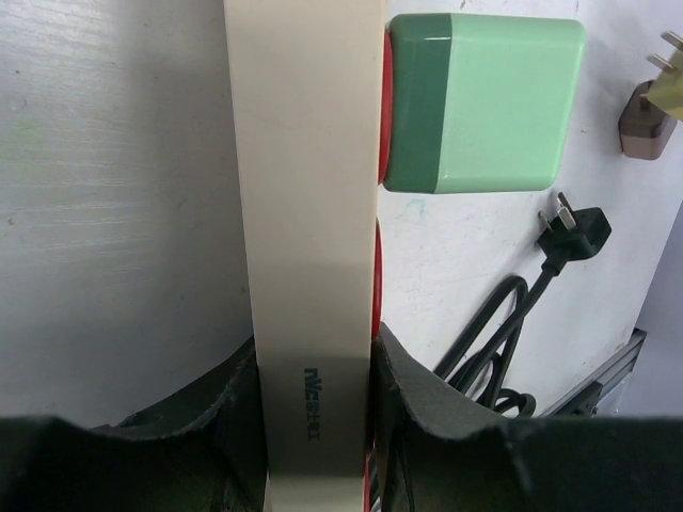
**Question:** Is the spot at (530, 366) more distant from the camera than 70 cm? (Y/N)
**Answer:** N.

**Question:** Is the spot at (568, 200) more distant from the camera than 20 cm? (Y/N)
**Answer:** Y.

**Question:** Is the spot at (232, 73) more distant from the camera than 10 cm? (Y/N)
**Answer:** N.

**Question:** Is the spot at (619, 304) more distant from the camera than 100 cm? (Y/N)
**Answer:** N.

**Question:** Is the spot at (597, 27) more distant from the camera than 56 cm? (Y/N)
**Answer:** N.

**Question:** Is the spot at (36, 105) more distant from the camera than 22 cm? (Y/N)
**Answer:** N.

